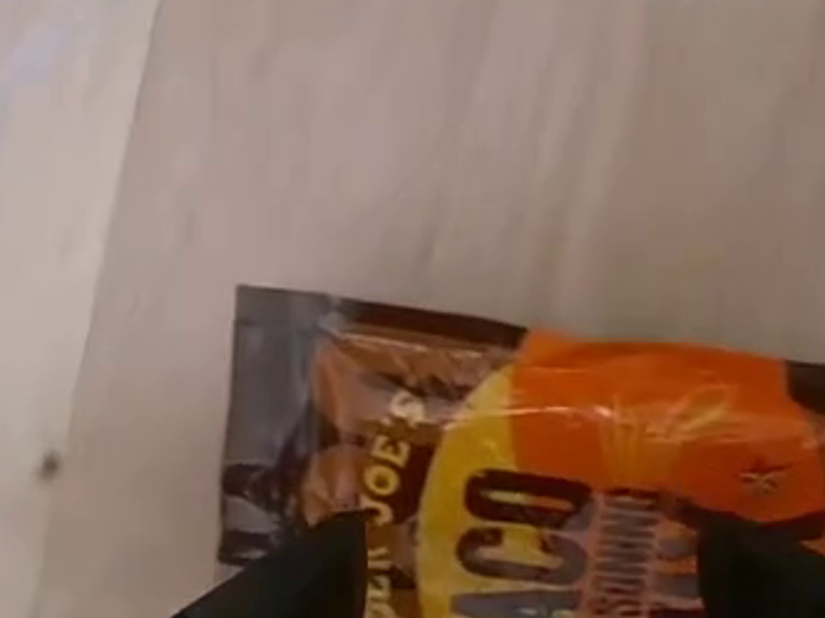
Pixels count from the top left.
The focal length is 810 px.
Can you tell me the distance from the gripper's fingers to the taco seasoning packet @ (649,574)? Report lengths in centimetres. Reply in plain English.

From the end effector fingertips to the taco seasoning packet @ (649,574) it is 2.0 centimetres.

